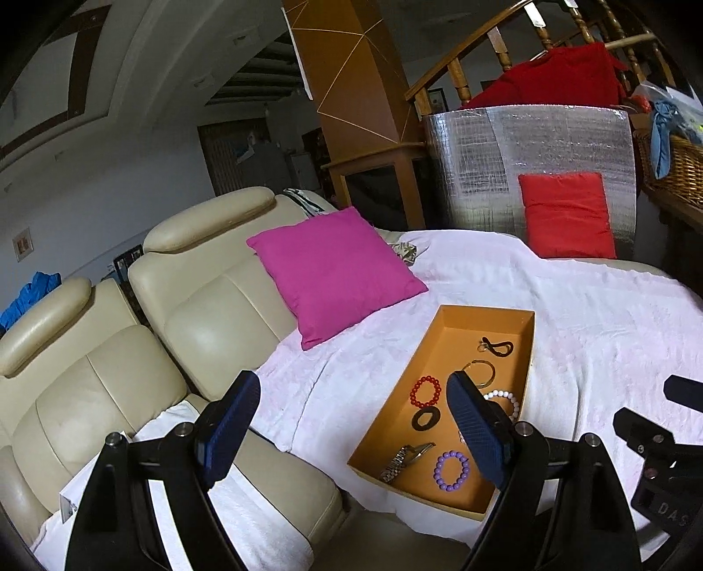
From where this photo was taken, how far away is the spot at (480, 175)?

Approx. 104.5 centimeters.

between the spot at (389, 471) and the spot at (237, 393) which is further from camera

The spot at (389, 471).

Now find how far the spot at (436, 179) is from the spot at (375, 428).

Approx. 118.8 centimeters.

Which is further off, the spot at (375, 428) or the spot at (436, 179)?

The spot at (436, 179).

